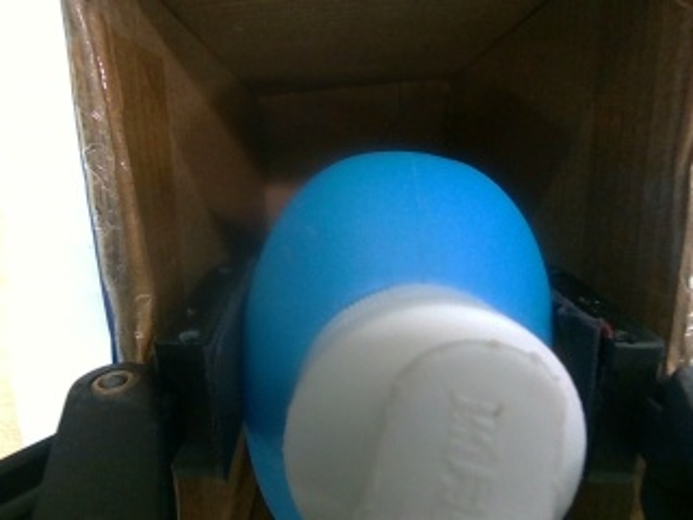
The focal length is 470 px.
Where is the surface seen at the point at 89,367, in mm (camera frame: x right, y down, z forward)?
(-143, 60, 258)

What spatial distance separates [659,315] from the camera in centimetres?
7.1

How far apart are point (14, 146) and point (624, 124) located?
27.0cm

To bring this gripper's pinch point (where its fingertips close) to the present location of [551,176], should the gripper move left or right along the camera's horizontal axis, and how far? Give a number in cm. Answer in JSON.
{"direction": "right", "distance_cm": 4.7}

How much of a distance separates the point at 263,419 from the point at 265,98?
183 millimetres

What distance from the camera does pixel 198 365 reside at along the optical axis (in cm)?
6.9

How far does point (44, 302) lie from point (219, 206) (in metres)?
0.178

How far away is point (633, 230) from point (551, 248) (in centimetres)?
3.5

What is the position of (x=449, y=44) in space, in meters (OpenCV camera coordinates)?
(0.035, -0.073, 0.159)

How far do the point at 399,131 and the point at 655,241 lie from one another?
0.528 ft

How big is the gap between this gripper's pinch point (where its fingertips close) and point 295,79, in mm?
120

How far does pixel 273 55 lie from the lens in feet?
0.497

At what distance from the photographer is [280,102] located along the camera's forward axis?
0.756ft

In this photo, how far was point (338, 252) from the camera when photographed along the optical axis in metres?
0.077

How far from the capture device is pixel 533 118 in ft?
0.438

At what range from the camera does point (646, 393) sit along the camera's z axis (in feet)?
0.232

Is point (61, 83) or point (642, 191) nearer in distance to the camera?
point (642, 191)

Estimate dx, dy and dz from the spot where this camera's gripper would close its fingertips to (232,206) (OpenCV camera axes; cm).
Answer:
(-4.6, -2.6, 4.4)

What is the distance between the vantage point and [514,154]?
0.483 feet

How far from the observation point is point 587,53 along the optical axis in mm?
105

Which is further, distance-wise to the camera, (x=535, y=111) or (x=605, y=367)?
(x=535, y=111)

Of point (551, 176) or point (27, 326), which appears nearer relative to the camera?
point (551, 176)

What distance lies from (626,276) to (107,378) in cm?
8.3

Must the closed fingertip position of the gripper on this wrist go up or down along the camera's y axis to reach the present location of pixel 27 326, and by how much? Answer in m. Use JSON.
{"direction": "down", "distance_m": 0.029}

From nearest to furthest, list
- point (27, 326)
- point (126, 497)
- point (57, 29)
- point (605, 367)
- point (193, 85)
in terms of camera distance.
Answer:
1. point (126, 497)
2. point (605, 367)
3. point (193, 85)
4. point (57, 29)
5. point (27, 326)

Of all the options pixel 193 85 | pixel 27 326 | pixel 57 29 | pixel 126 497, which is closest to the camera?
pixel 126 497

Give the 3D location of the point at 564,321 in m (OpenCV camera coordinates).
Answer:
(0.037, 0.011, 0.081)
